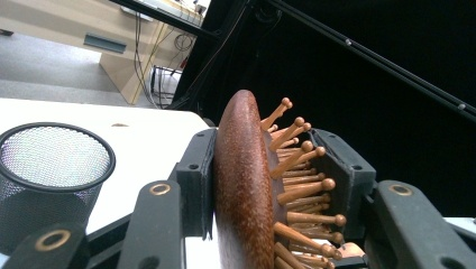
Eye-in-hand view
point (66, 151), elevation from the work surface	8.5 centimetres.
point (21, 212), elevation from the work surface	6.1 centimetres.
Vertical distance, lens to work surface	26.9 centimetres.
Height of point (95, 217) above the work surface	0.0 centimetres.
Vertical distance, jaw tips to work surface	22.1 centimetres.
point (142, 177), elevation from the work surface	0.0 centimetres.
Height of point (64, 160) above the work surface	7.9 centimetres.
